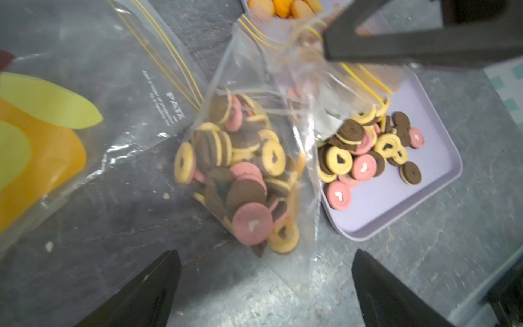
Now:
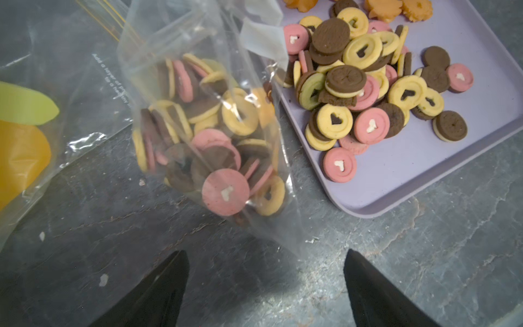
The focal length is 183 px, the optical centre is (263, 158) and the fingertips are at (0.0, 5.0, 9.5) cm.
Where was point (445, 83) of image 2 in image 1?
[407, 140]
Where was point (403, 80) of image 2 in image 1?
[385, 136]
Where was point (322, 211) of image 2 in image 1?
[323, 233]
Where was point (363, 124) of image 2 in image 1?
[358, 165]
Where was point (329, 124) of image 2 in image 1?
[335, 162]
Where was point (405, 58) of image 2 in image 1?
[386, 119]
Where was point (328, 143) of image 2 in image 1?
[331, 177]
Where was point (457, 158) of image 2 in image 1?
[415, 197]
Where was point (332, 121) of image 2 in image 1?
[338, 160]
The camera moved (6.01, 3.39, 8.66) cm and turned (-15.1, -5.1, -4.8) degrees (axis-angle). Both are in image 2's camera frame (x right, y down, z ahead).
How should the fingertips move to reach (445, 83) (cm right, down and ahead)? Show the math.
Same point in image 1: (407, 140)
Lens distortion: small, but non-square pixels can throw off triangulation
Depth by eye ≈ 19.7 cm
Right of the camera ≈ 19.6 cm
Down from the camera ≈ -7.5 cm
From the fingertips = (right, down, depth) − fingertips = (19.6, -7.5, 19.7) − (0.0, 5.0, 9.5) = (19.6, -12.5, 10.2) cm
Between the fingers? no
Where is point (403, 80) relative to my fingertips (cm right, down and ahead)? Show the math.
Same point in image 1: (385, 136)
Lens distortion: small, but non-square pixels can throw off triangulation
Depth by eye ≈ 16.4 cm
Right of the camera ≈ 12.5 cm
Down from the camera ≈ -6.5 cm
From the fingertips = (right, down, depth) − fingertips = (12.5, -6.5, 16.4) − (0.0, 5.0, 9.5) = (12.5, -11.5, 6.9) cm
Between the fingers? no
